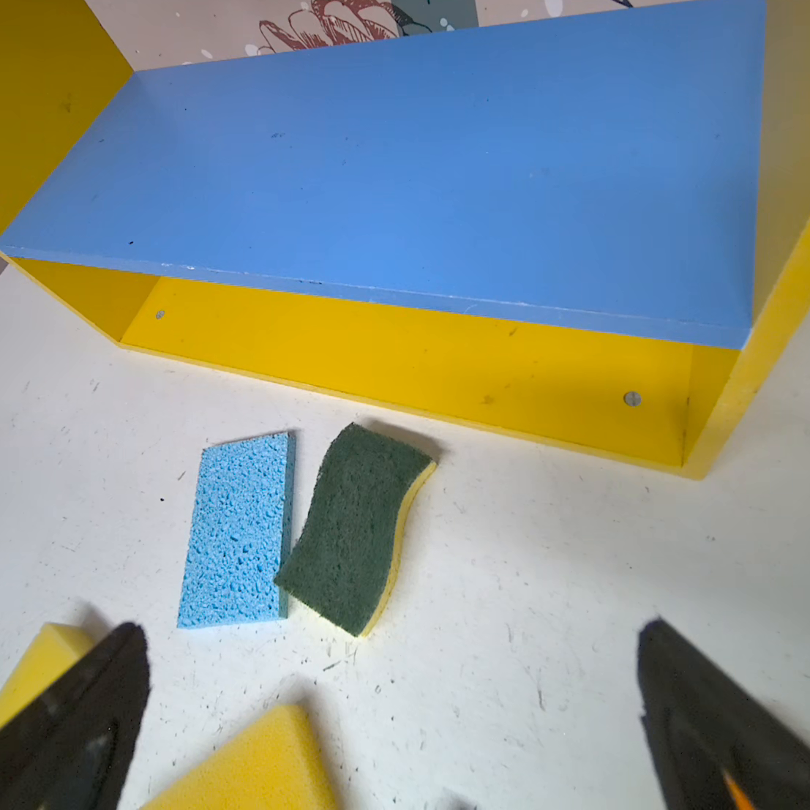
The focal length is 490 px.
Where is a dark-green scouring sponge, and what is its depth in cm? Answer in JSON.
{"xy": [339, 570], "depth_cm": 30.3}
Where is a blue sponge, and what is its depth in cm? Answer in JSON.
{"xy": [231, 592], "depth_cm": 32.5}
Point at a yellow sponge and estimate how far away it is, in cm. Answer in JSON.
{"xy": [265, 771], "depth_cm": 25.9}
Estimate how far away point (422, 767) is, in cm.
26.1
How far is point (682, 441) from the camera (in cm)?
28.9
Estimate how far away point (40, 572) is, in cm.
39.7
